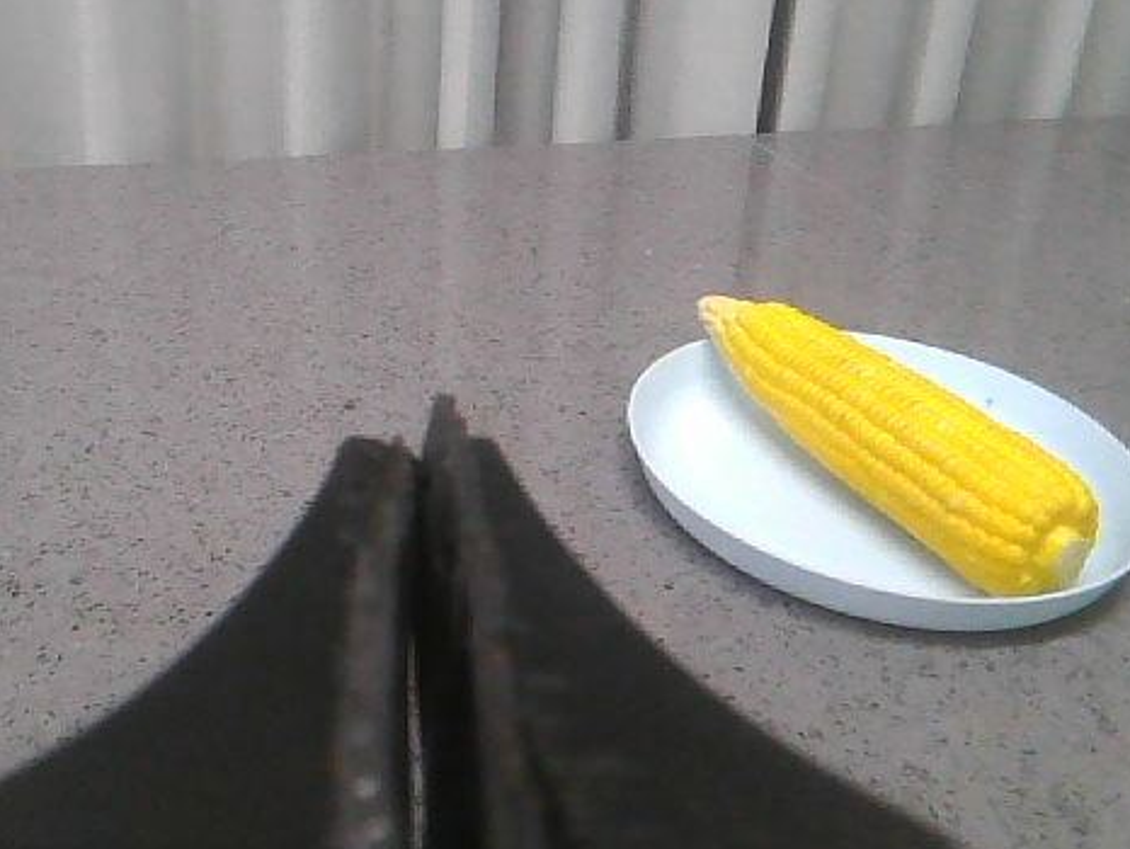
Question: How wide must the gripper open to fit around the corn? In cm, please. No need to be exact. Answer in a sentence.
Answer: It measures about 5 cm.

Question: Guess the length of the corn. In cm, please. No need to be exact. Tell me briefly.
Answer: Probably 18 cm.

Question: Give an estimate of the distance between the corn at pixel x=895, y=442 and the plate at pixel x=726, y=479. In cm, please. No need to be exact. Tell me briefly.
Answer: 6 cm

